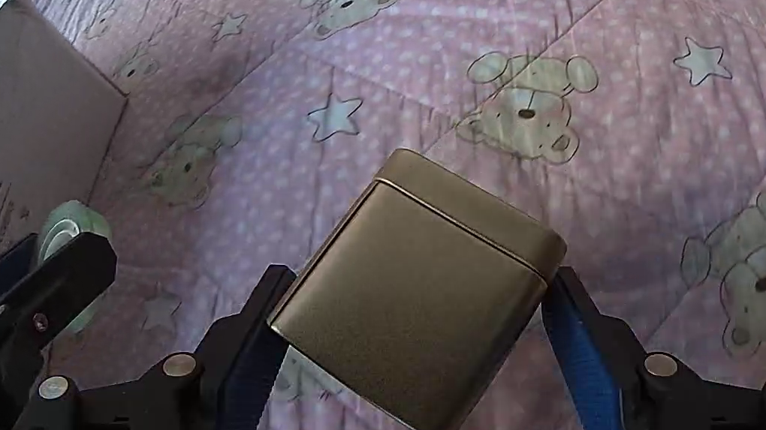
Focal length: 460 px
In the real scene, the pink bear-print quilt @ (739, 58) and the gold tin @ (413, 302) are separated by 0.195m, point to point.
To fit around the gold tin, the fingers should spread 0.044m.
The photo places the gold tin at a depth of 0.087m.
